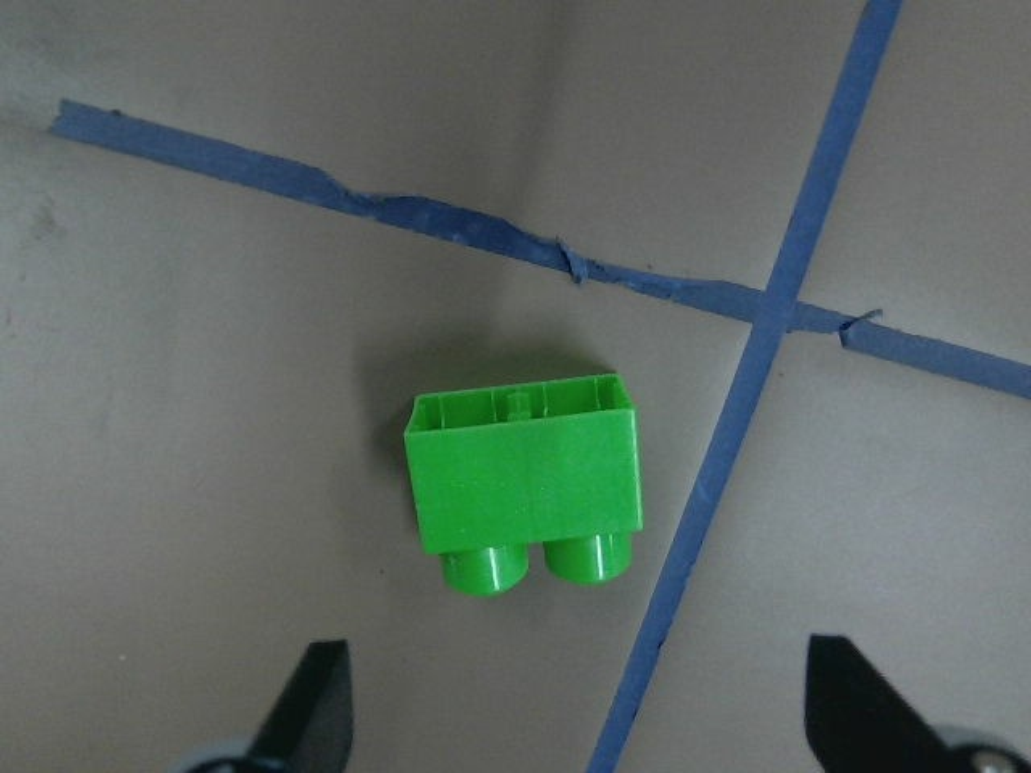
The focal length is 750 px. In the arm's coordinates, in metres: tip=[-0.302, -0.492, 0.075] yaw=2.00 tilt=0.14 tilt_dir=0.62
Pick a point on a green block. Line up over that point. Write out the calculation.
Green block: at (517, 466)
Where the gripper would land: (555, 546)
Offset right in the image ≈ -0.010 m
Offset up in the image ≈ 0.026 m
Image right, in the arm's axes = (cos(yaw), sin(yaw)) = (cos(2.00), sin(2.00)) = (-0.416, 0.909)
Image up, in the arm's axes = (-sin(yaw), cos(yaw)) = (-0.909, -0.416)
Move = offset right × image right + offset up × image up = -0.010 × (-0.416, 0.909) + 0.026 × (-0.909, -0.416) = (-0.019, -0.020) m
New position = tip + move = (-0.302, -0.492) + (-0.019, -0.020) = (-0.321, -0.512) m
Distance to move = √((-0.019)² + (-0.020)²) = 0.028 m
Already lined up (within 0.02 m)? 0.028 ≥ 0.02, so no
